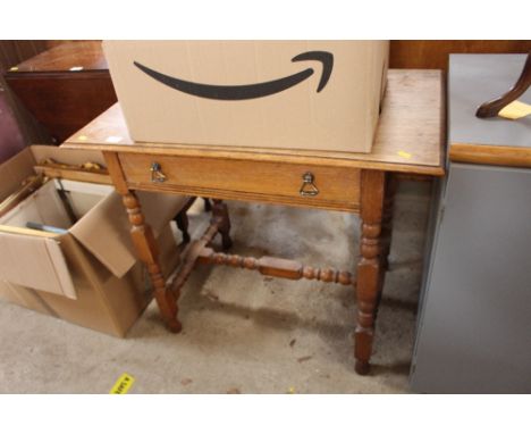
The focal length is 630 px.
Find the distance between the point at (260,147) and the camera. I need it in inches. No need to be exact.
~61 inches
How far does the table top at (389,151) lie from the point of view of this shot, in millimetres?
~1464 millimetres
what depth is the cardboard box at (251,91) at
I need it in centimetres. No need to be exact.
~145 centimetres
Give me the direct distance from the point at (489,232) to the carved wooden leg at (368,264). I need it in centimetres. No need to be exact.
~36 centimetres
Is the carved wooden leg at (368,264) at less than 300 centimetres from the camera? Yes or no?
Yes
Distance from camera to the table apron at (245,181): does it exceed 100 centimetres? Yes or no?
Yes
